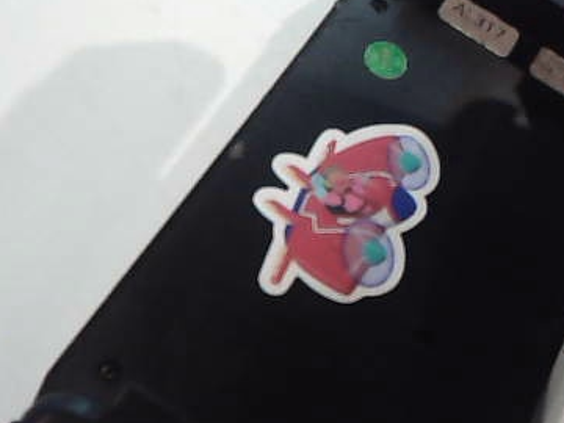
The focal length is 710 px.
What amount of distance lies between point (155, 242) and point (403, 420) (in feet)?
0.188

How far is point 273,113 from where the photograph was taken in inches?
6.08

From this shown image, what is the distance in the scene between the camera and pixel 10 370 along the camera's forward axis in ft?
0.470

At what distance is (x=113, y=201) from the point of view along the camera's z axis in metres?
0.163

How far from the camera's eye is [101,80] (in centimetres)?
17.3

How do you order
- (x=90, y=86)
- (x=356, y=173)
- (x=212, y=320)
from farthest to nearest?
(x=90, y=86) → (x=356, y=173) → (x=212, y=320)

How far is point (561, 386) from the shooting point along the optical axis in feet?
0.587

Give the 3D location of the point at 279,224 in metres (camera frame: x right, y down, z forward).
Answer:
(0.000, 0.003, 0.143)

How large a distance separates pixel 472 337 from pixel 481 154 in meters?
0.043

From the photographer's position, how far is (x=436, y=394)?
5.30 inches

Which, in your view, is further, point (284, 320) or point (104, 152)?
point (104, 152)

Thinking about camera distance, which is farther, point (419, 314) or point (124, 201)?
point (124, 201)

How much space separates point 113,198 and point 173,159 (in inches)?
0.70

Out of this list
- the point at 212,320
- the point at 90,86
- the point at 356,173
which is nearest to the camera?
the point at 212,320

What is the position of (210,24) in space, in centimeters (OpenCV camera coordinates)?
(-1.9, -4.9, 18.8)

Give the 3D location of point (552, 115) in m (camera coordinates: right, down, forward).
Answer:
(0.063, -0.022, 0.170)

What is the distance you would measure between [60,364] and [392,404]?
2.38 inches

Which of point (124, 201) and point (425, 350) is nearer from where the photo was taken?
point (425, 350)

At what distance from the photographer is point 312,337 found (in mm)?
134

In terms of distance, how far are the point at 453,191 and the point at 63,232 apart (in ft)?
0.282

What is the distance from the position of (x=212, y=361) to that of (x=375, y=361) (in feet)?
0.102

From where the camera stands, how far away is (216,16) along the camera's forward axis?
19.0cm

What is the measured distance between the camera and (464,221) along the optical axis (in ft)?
0.499
